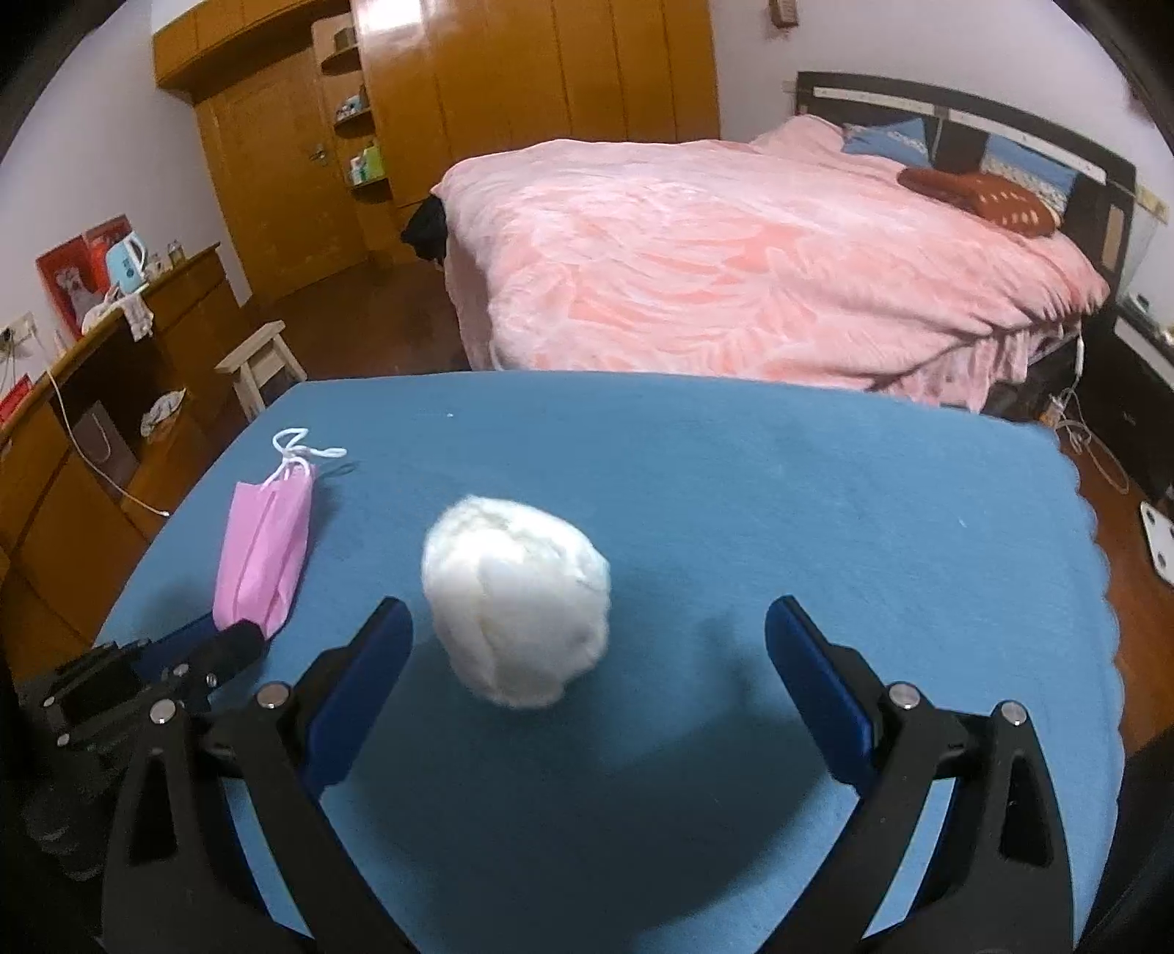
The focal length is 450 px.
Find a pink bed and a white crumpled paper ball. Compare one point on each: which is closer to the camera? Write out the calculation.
Pink bed: at (734, 249), depth ≈ 39.1 cm
White crumpled paper ball: at (518, 597), depth ≈ 11.4 cm
Depths: 11.4 < 39.1
Closer: white crumpled paper ball
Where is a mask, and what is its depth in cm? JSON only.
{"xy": [265, 544], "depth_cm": 15.8}
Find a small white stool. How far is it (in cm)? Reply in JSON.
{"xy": [256, 362], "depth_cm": 128.9}
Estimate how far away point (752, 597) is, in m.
0.154
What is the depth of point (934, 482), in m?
0.177
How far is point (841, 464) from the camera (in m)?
0.193
